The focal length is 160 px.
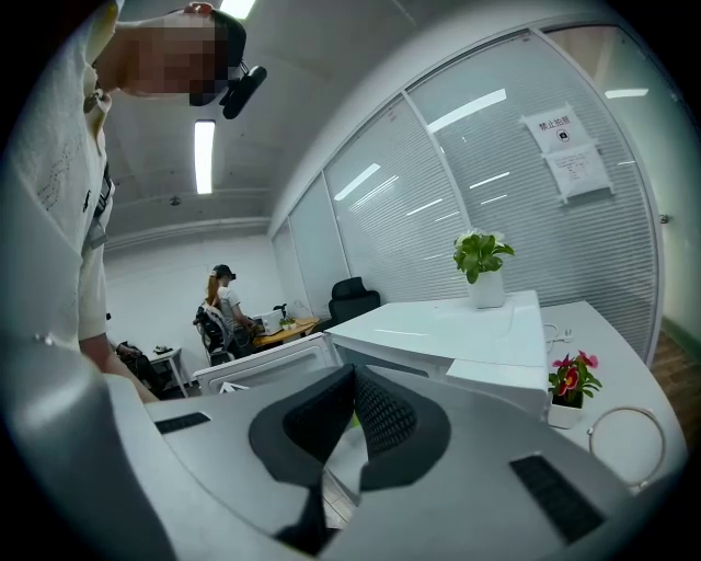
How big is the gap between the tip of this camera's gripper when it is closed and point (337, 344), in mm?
334

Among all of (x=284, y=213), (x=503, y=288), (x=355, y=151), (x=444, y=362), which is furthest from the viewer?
(x=284, y=213)

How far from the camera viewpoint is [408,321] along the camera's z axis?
13.59 inches

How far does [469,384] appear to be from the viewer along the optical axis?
4.82 inches

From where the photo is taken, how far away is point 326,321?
166.9 cm

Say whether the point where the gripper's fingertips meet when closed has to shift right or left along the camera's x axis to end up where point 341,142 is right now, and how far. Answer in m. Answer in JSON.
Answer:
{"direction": "left", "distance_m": 0.097}

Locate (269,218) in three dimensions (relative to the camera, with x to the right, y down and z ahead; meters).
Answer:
(-1.716, -1.323, 3.133)

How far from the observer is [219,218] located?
2774mm

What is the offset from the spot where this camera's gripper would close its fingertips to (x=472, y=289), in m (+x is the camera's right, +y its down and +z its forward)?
(0.225, -0.038, 0.153)

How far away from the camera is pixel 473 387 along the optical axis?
0.118m

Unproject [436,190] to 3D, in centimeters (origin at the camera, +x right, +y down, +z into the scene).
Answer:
(53.8, -58.2, 90.4)

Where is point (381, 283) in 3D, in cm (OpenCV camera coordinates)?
(25.6, 1.5, 139.8)

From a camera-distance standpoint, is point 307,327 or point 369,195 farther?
point 307,327

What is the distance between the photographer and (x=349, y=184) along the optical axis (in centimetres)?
143.0

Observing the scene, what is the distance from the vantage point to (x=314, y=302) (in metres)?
2.392

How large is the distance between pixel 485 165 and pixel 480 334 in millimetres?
1020

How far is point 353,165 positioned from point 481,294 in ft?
5.153

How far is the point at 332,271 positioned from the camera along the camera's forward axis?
1896mm

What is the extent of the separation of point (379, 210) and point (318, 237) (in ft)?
3.161

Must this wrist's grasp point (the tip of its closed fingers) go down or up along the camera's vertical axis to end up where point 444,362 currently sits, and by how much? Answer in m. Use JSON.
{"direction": "down", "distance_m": 0.046}

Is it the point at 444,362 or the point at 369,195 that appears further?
the point at 369,195

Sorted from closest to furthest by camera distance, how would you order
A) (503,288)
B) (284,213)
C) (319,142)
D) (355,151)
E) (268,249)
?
(503,288) → (355,151) → (319,142) → (284,213) → (268,249)

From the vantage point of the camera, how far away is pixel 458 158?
74.3 centimetres

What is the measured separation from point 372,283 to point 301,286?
5.040 feet

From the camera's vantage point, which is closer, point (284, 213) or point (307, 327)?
point (307, 327)

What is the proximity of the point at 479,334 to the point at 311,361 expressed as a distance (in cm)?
39.1

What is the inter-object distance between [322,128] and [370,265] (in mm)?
1728
